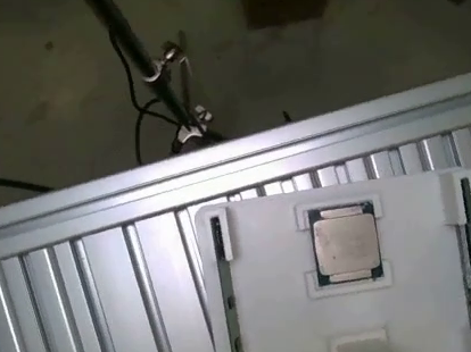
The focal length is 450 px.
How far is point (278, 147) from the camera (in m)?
0.325
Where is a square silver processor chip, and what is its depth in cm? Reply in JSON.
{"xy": [345, 229], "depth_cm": 30.3}
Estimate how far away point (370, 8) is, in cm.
119.5
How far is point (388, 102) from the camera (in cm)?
32.3
